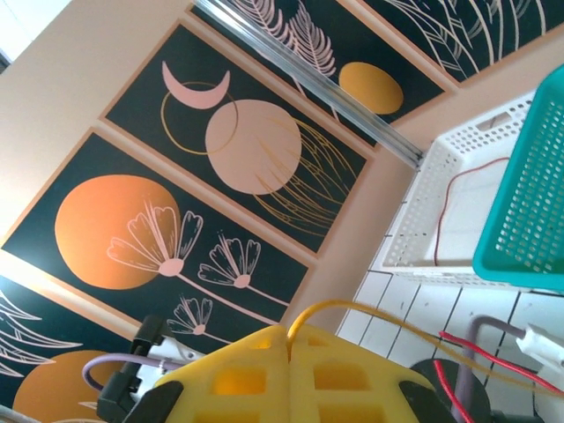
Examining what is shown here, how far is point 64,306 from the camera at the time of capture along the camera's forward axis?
0.73 m

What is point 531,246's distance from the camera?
44.2 centimetres

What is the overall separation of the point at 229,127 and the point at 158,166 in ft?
0.66

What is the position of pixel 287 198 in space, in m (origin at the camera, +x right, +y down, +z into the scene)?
(0.015, -0.043, 0.909)

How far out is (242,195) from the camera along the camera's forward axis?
2.868 ft

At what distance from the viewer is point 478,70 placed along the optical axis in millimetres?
685

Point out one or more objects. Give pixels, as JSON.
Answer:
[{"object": "yellow cable", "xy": [352, 305]}]

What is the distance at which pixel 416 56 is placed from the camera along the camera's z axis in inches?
28.87

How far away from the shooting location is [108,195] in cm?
78.0

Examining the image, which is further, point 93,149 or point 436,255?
point 93,149

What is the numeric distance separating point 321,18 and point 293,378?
85.1cm

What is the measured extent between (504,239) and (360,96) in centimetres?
61.0

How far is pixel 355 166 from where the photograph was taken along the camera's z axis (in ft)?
3.21

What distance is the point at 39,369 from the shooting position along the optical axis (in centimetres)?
71.4

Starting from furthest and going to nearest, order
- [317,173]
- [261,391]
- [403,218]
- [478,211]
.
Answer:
[317,173] > [403,218] > [478,211] > [261,391]

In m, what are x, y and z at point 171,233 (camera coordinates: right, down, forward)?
(-0.258, 0.042, 0.813)

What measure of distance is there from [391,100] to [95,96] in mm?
716

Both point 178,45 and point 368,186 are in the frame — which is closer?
point 178,45
